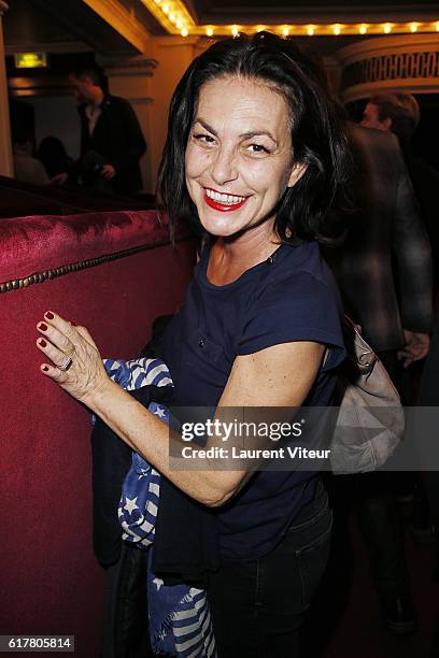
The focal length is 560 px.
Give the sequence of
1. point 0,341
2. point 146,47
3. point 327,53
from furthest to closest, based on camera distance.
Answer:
point 327,53, point 146,47, point 0,341

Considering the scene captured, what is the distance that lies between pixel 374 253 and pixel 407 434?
617mm

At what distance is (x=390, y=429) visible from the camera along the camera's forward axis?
1.12 meters

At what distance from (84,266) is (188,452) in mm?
319

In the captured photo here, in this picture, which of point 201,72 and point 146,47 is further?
point 146,47

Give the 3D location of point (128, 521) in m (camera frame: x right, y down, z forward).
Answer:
(-0.14, 0.30, 0.85)

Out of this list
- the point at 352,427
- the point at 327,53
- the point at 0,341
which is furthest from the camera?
the point at 327,53

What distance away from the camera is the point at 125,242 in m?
1.05

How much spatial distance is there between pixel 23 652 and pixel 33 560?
107mm

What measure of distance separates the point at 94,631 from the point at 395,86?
25.0ft

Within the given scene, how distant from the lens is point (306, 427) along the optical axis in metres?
0.96

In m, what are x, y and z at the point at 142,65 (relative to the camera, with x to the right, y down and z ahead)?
(-0.89, -3.04, 6.40)

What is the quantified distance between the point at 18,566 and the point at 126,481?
0.21 metres

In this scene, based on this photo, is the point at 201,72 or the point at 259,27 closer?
the point at 201,72

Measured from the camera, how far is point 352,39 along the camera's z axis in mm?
7305

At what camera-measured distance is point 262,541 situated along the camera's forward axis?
38.0 inches

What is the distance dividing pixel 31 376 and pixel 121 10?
5.30 meters

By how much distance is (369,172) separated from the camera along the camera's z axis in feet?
5.91

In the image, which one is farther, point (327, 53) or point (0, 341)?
point (327, 53)

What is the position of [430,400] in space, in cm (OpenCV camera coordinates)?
(40, 13, 105)

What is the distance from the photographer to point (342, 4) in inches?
254

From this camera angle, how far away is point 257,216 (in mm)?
905

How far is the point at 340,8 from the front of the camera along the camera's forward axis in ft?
21.4
